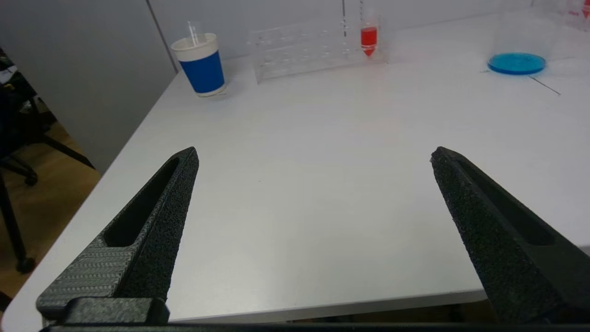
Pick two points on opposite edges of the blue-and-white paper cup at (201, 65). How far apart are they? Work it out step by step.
True size ~ 6.5 cm
Endpoints: (184, 69), (220, 61)
Size in the image = sqrt((220 - 184)**2 + (69 - 61)**2) = 37 px
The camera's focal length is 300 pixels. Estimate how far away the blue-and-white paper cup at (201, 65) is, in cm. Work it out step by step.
Depth = focal length * true size / size in the image = 300 * 6.5 / 37 = 52.7 cm
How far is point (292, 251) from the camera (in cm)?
26.0
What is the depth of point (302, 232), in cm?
27.4
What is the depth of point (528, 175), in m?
0.282
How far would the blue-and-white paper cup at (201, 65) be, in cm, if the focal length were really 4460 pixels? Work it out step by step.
Depth = focal length * true size / size in the image = 4460 * 6.5 / 37 = 783.5 cm
